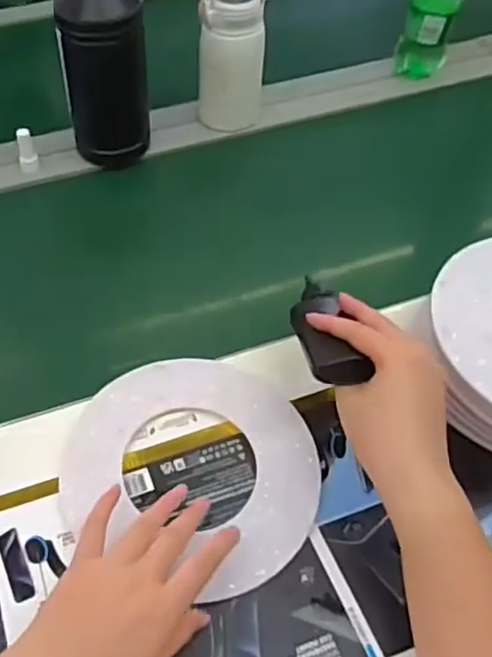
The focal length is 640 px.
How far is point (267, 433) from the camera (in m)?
0.49
